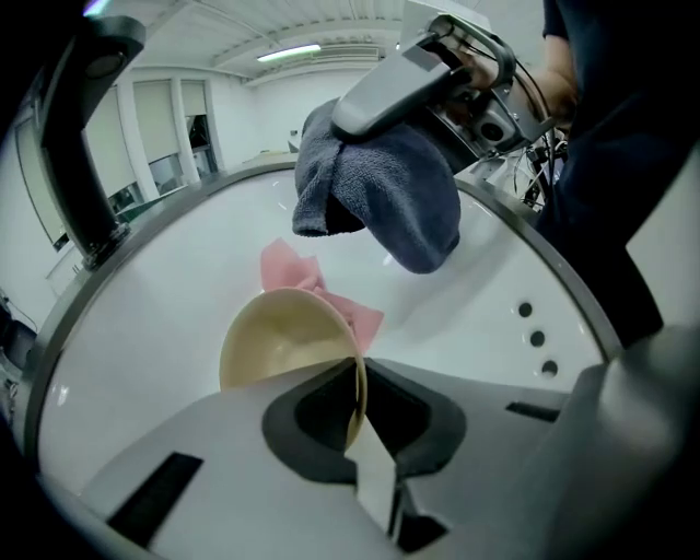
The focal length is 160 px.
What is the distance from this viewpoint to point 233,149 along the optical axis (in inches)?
106.46

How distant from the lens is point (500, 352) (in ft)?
0.518

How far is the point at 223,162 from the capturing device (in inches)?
102.04
